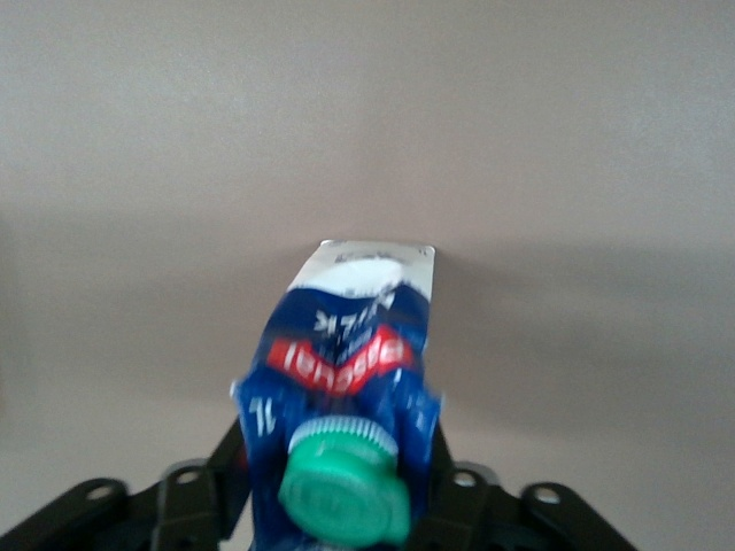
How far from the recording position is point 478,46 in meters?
0.258

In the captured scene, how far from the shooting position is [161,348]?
0.332 metres

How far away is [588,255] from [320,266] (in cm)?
17.6

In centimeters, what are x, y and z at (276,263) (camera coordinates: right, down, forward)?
(-6.5, -0.9, 30.6)

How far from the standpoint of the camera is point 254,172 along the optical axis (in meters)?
0.293

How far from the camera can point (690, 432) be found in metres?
0.294

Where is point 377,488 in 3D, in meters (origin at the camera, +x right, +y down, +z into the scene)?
(0.002, 0.051, 0.106)

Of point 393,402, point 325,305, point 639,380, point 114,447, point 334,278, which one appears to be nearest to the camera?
point 393,402

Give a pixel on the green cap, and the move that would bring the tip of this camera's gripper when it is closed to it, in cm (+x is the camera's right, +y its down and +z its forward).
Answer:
(345,488), offset (0.5, -0.9, -5.7)

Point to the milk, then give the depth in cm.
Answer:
(345,366), 12.6 cm

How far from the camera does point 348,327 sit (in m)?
0.141

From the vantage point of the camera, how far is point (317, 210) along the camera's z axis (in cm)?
29.3

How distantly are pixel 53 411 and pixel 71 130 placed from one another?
8.81 inches

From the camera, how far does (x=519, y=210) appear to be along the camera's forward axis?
27.7 centimetres

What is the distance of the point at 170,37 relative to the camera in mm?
279

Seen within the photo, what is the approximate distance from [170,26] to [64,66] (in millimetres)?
79

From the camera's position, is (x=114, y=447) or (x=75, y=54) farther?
(x=114, y=447)

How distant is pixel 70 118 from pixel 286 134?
0.497ft

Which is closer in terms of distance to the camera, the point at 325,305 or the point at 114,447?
the point at 325,305
